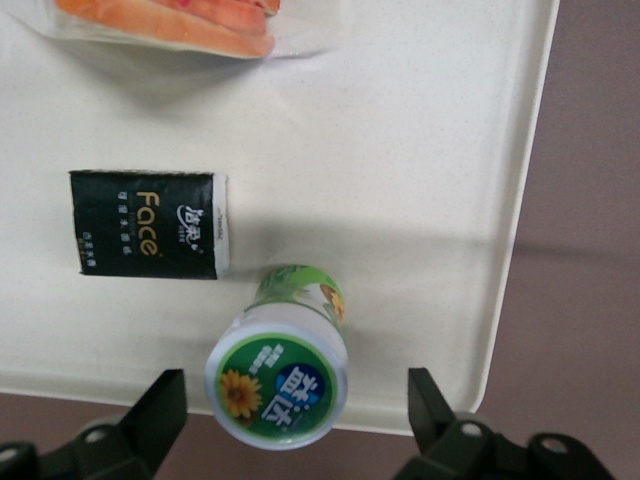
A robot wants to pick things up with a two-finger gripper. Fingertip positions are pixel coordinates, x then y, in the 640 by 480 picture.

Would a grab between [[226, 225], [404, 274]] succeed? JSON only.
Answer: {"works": false, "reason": "misses"}

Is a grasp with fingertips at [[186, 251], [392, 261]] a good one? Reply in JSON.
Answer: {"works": false, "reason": "slips"}

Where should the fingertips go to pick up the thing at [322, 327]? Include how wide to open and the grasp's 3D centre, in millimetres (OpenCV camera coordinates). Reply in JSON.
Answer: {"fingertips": [[203, 324], [369, 371]], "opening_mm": 76, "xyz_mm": [-16, 48, 170]}

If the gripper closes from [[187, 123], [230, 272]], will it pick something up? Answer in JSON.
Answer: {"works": false, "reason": "blocked"}

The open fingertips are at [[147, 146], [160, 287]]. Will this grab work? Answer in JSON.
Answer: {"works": true}

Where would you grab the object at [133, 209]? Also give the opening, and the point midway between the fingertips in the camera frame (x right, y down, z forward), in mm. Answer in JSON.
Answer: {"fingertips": [[156, 148], [166, 286]], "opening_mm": 76, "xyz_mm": [-89, -11, 210]}

